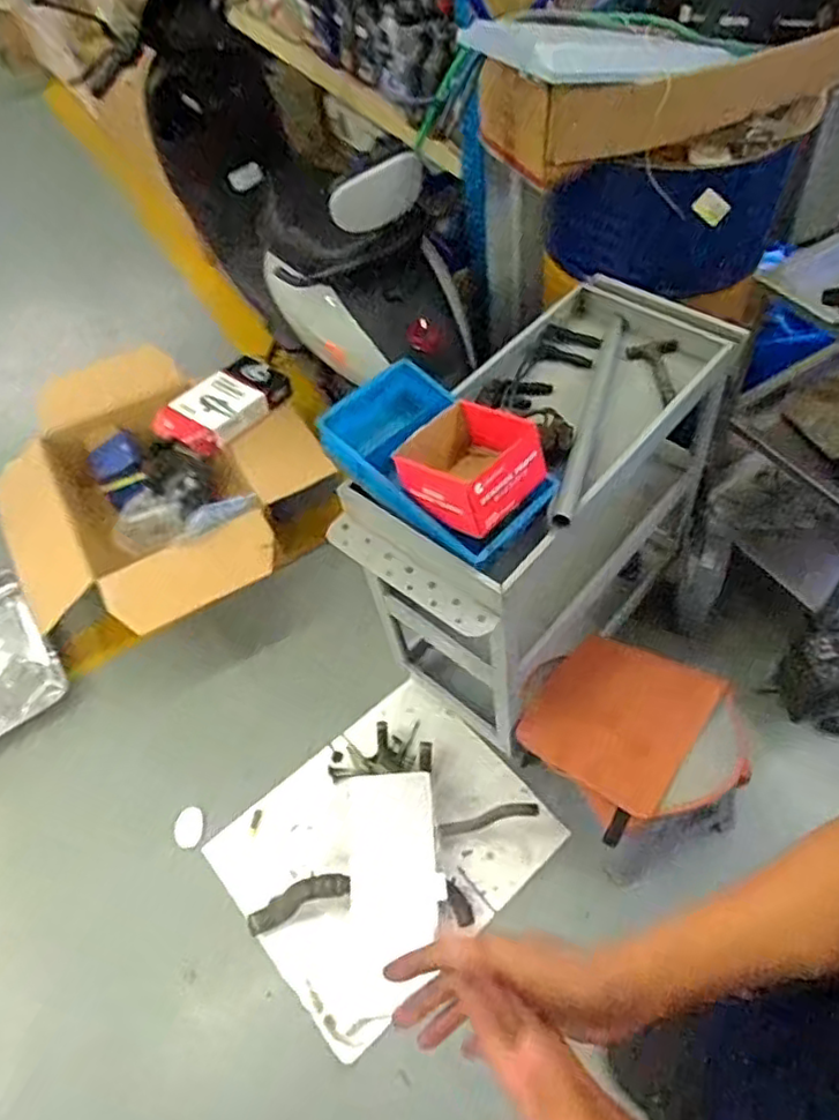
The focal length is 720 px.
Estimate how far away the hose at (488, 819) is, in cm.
150.5
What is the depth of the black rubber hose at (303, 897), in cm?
142.9
